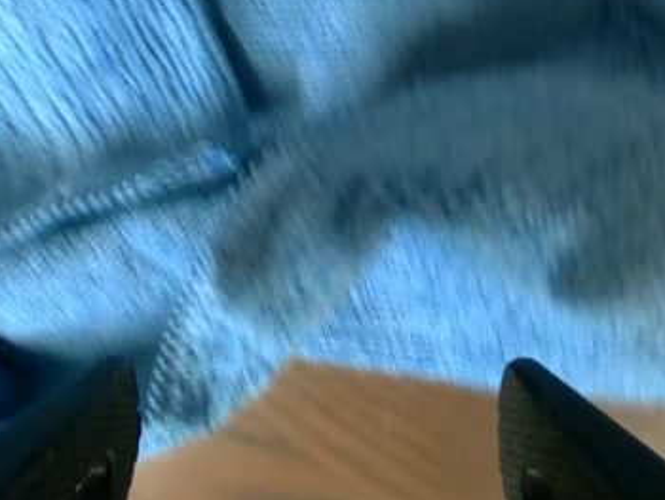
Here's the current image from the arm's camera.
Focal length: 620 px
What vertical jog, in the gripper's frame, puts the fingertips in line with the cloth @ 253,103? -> 2.8 cm up
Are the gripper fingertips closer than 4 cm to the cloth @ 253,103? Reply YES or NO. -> NO
